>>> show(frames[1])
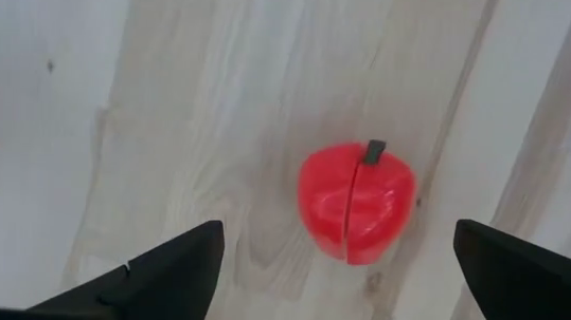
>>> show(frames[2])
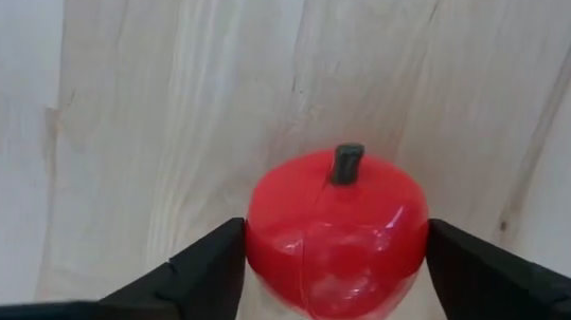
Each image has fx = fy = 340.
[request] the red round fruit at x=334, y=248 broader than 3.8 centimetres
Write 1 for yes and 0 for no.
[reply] 1
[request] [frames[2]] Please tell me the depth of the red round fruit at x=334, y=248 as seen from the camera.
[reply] I'd say 8.6 centimetres.
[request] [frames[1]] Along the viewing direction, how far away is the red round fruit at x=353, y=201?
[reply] I'd say 14.9 centimetres.
